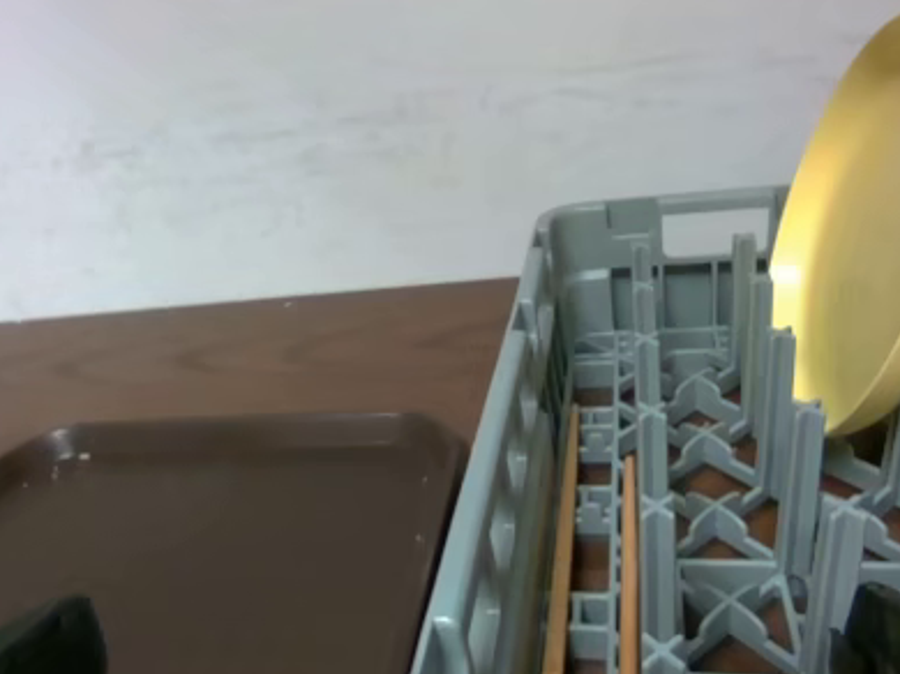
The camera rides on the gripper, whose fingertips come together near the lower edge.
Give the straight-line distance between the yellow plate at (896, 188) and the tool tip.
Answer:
about 0.323 metres
